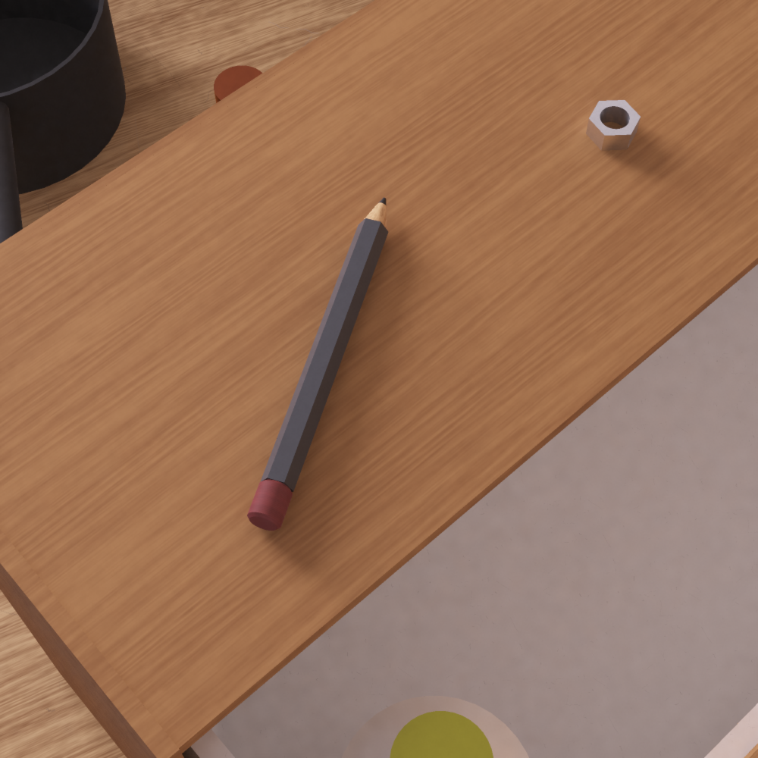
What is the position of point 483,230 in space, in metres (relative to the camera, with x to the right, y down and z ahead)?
(0.036, -0.051, 0.450)

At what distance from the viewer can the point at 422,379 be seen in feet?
1.381

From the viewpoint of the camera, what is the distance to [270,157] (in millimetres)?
466

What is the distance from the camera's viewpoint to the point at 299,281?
44.0 centimetres

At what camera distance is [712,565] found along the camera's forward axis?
1.844 ft

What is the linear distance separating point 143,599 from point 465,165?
0.625ft

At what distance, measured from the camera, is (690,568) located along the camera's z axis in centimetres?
56.2

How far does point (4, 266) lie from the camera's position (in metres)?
0.443

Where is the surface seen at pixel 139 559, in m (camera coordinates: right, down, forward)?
(-0.072, 0.054, 0.390)

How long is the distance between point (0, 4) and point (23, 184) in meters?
0.162

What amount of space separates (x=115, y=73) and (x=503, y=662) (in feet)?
1.725

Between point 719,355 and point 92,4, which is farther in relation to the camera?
point 92,4

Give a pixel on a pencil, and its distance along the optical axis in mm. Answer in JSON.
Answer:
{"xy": [319, 373], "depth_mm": 410}

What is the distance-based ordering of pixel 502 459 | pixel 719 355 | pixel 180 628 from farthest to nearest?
pixel 719 355, pixel 502 459, pixel 180 628

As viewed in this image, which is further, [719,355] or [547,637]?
[719,355]

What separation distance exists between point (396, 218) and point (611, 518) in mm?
193

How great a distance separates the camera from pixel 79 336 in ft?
1.408

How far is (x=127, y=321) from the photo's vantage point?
1.417ft
